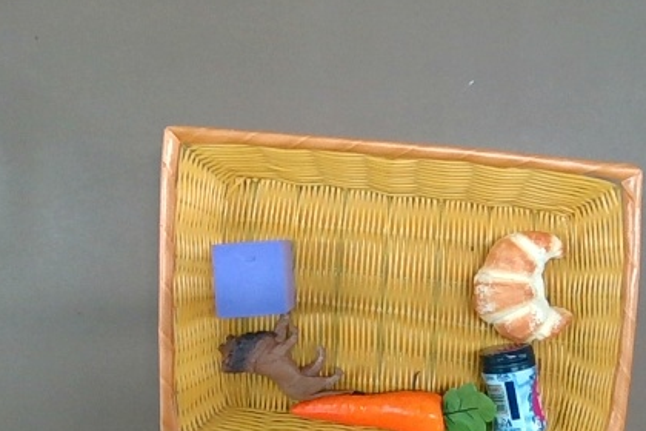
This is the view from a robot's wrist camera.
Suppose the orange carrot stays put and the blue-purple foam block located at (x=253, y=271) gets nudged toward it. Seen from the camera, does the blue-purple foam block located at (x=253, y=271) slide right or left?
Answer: right
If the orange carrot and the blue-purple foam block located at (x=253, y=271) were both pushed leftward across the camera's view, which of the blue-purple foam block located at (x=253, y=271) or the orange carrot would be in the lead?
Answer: the blue-purple foam block
